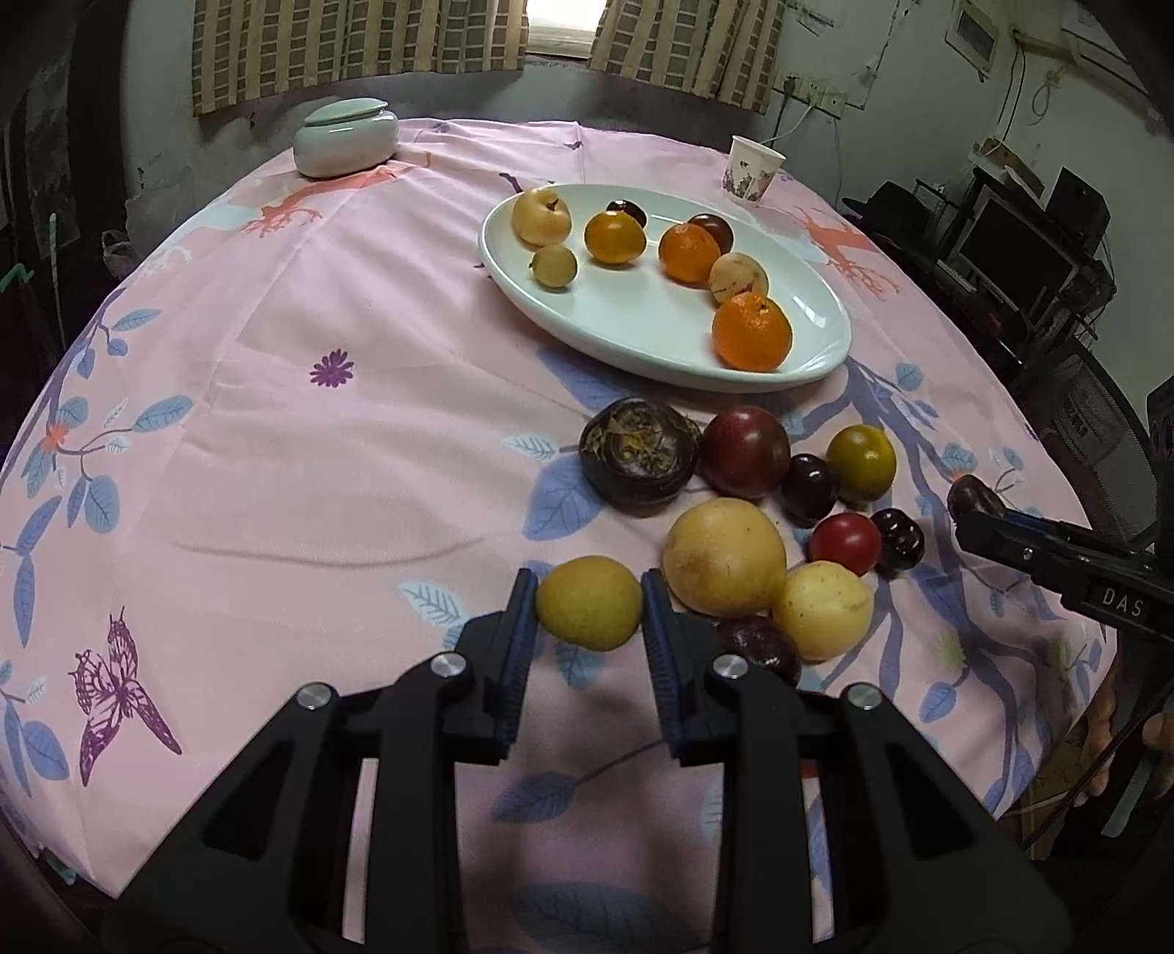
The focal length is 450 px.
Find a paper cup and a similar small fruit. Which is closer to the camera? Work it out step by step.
Paper cup: at (752, 166), depth ≈ 43.3 cm
Similar small fruit: at (588, 601), depth ≈ 10.5 cm
Compare the depths: 10.5 < 43.3
Answer: similar small fruit
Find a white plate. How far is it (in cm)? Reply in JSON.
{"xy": [633, 319], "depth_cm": 25.7}
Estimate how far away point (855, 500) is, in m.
0.19
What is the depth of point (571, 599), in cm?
10.6
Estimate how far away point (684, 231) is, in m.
0.27
